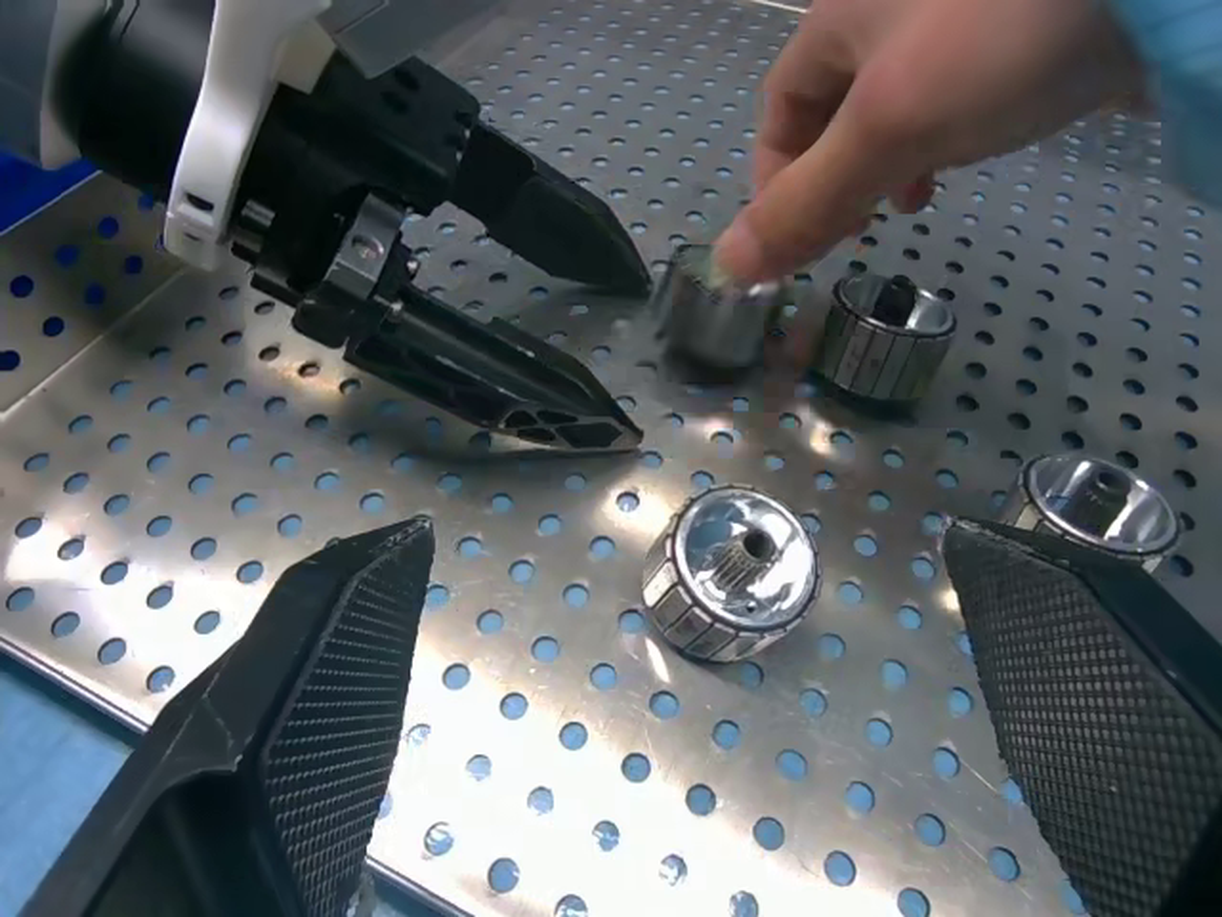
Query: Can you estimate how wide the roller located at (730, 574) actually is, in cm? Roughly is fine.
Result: 4 cm
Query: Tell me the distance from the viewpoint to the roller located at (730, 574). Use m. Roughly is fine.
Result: 0.16 m
